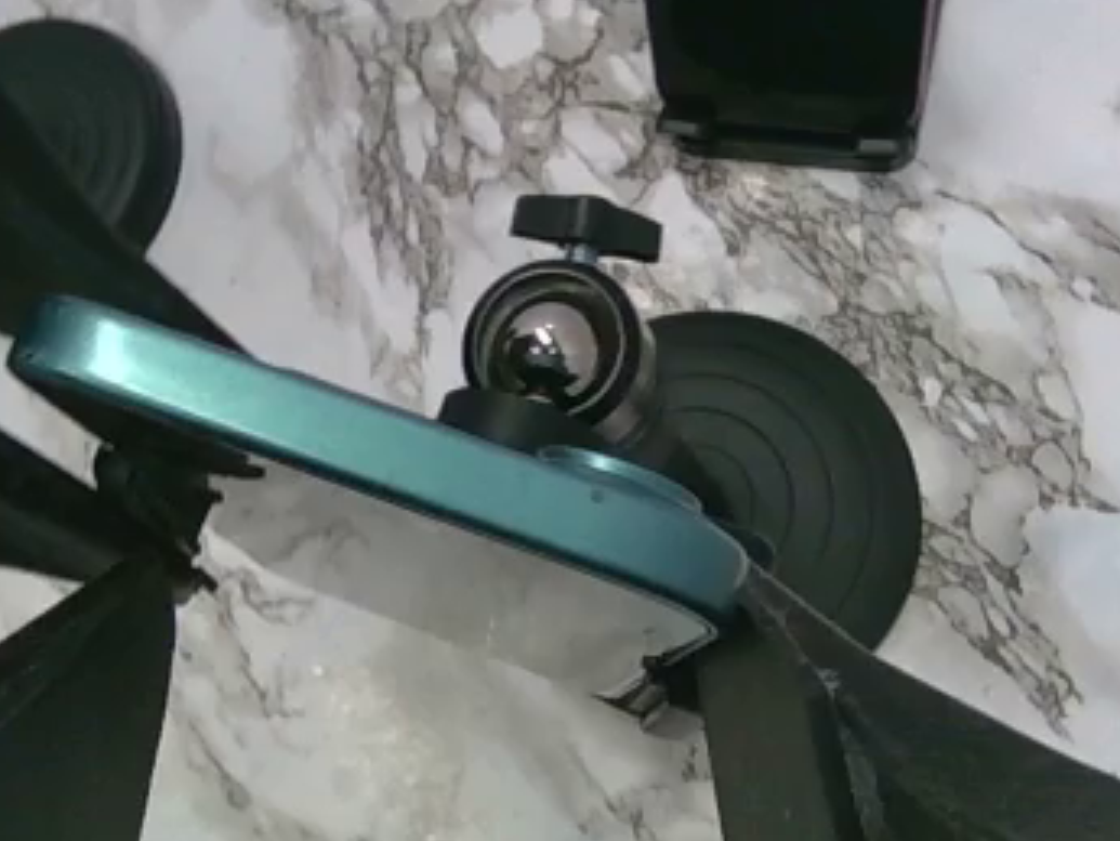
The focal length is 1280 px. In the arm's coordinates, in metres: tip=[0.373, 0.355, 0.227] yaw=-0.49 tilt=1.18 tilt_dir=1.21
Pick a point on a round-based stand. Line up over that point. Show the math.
Round-based stand: at (793, 436)
Going straight down, the gripper lands at: (430, 581)
Offset right in the image: about 0.033 m
Offset up in the image: about 0.064 m
Image right, in the arm's axes = (cos(yaw), sin(yaw)) = (cos(-0.49), sin(-0.49)) = (0.882, -0.471)
Image up, in the arm's axes = (-sin(yaw), cos(yaw)) = (0.471, 0.882)
Move = offset right * image right + offset up * image up = 0.033 * (0.882, -0.471) + 0.064 * (0.471, 0.882) = (0.059, 0.041) m
New position = tip + move = (0.373, 0.355) + (0.059, 0.041) = (0.432, 0.396) m
Distance to move = sqrt(0.059^2 + 0.041^2) = 0.072 m
Lined up before the move (within 0.02 m)? 0.072 >= 0.02, so no
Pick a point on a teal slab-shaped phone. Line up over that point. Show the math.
Teal slab-shaped phone: at (579, 569)
Going straight down, the gripper lands at: (430, 581)
Offset right in the image: about 0.022 m
Offset up in the image: about -0.003 m
Image right, in the arm's axes = (cos(yaw), sin(yaw)) = (cos(-0.49), sin(-0.49)) = (0.882, -0.471)
Image up, in the arm's axes = (-sin(yaw), cos(yaw)) = (0.471, 0.882)
Move = offset right * image right + offset up * image up = 0.022 * (0.882, -0.471) + (-0.003) * (0.471, 0.882) = (0.018, -0.013) m
New position = tip + move = (0.373, 0.355) + (0.018, -0.013) = (0.391, 0.342) m
Distance to move = sqrt(0.018^2 + (-0.013)^2) = 0.022 m
Lined up before the move (within 0.02 m)? 0.022 >= 0.02, so no
